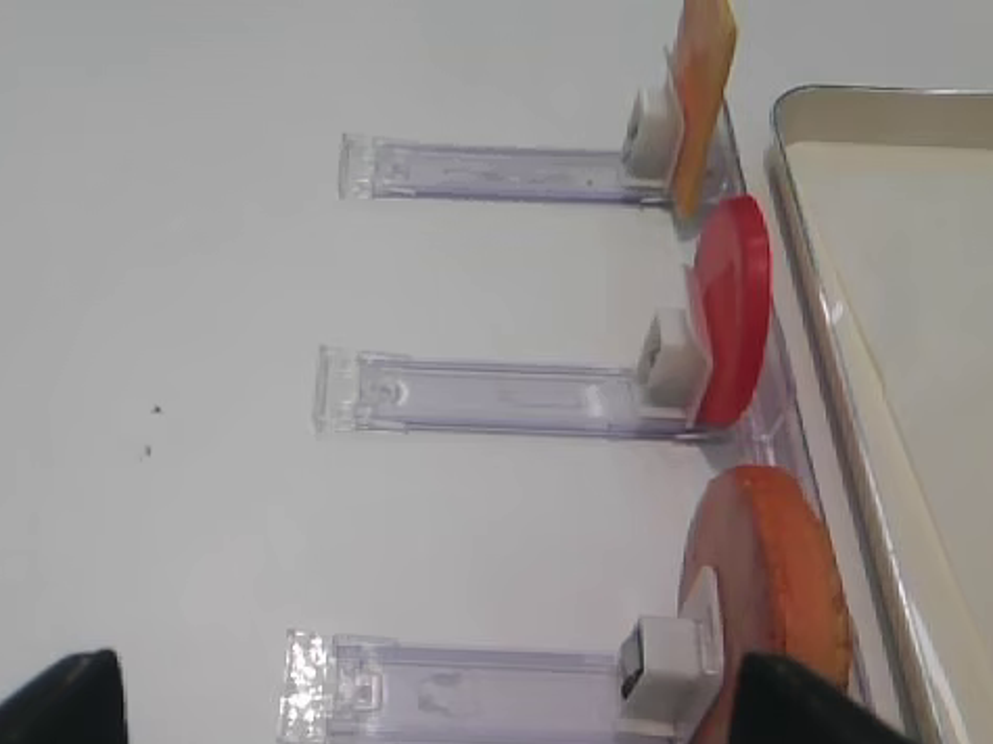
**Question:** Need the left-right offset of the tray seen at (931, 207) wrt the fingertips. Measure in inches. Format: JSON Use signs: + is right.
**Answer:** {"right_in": 9.3}

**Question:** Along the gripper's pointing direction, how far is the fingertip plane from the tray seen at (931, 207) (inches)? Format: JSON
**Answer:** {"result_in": 14.9}

